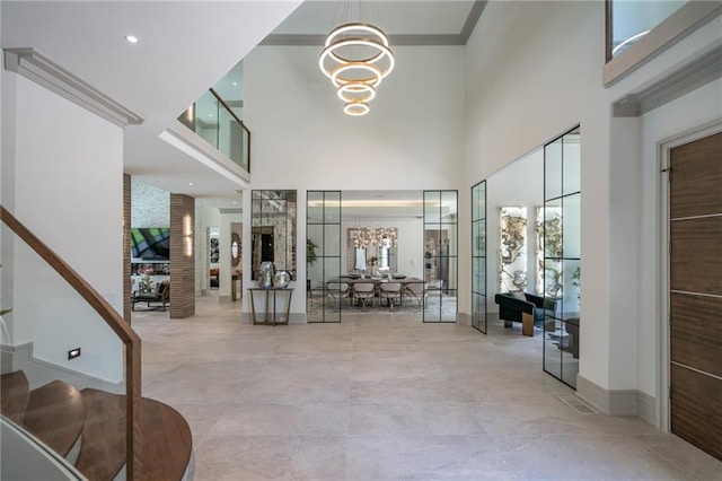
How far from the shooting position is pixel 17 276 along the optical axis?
2217 mm

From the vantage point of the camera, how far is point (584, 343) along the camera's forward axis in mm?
3949

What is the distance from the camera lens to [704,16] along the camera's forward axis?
252 cm

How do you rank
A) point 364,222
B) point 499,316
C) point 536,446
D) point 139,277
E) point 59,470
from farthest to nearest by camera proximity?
point 364,222 > point 139,277 > point 499,316 > point 536,446 > point 59,470

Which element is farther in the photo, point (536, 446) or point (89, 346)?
point (536, 446)

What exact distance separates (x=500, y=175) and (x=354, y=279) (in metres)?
5.10

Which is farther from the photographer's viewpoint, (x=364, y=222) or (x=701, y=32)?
(x=364, y=222)

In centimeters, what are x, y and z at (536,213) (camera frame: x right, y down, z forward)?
(420, -63, 848)

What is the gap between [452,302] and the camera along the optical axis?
36.4 ft

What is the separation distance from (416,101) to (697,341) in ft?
23.1

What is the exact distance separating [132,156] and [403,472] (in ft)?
19.0

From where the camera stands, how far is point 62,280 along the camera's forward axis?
1922 millimetres

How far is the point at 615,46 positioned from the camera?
3.51m

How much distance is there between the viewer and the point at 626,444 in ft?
9.94

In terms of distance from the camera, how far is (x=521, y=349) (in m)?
6.08

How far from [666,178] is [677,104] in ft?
2.12

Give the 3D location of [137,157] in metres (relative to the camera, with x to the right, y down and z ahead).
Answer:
(-3.59, -1.33, 5.68)

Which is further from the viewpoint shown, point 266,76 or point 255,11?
point 266,76

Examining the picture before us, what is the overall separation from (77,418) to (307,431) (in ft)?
5.95

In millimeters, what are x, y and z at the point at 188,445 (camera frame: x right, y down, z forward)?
(-1198, 1425, 2469)

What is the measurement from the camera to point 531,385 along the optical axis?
4.40 metres

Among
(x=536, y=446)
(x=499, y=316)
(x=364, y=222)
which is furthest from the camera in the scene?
(x=364, y=222)

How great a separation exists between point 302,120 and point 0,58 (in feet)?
19.8
